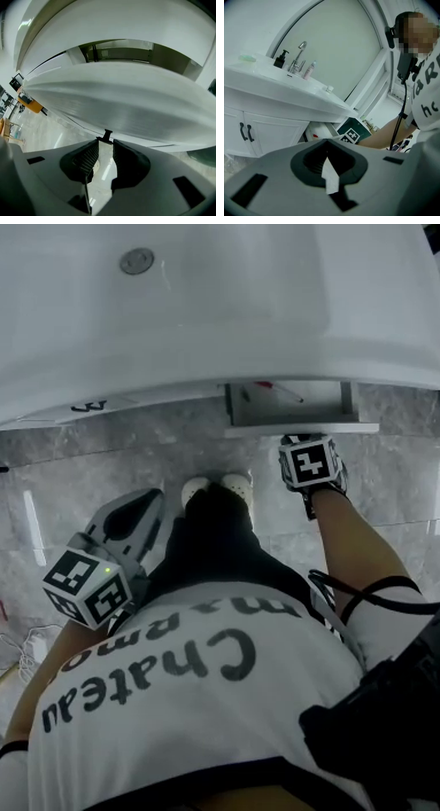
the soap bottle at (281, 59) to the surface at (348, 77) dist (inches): 44.6
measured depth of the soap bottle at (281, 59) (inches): 12.1
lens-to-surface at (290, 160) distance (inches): 1.7
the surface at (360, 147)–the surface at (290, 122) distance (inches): 10.8
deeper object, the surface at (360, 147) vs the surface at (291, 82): surface at (291, 82)
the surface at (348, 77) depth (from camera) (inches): 46.2
